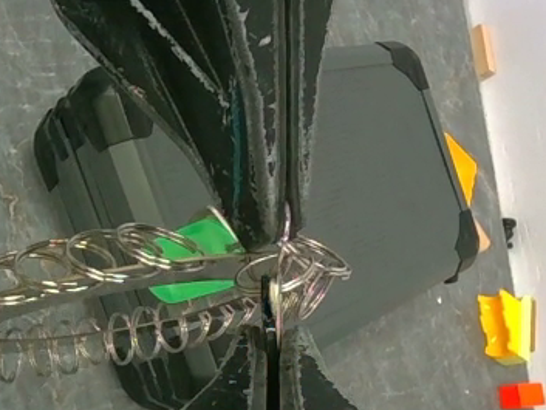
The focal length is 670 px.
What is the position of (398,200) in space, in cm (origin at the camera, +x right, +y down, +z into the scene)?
(9.9, -0.3, 53.0)

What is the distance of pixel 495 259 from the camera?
78.7 centimetres

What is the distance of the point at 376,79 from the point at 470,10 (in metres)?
0.50

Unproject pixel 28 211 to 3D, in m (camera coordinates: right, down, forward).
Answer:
(-0.161, 0.005, 0.443)

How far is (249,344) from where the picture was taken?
12.6 centimetres

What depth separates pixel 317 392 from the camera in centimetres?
10.0

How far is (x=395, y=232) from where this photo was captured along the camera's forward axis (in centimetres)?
51.8

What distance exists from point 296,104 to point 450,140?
61.8cm

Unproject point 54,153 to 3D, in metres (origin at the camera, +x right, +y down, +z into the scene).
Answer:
(-0.137, -0.031, 0.427)

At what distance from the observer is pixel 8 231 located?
0.43 metres

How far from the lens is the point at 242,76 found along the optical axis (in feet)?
0.44

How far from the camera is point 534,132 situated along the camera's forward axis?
853 mm

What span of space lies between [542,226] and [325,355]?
1.297 feet

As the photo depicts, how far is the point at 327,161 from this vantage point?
0.49 metres

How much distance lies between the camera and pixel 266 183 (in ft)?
0.49

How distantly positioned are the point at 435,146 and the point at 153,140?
28.6 cm

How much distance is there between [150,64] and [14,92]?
0.34m

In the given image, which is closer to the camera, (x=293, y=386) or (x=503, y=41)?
(x=293, y=386)

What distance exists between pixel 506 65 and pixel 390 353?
0.48 meters
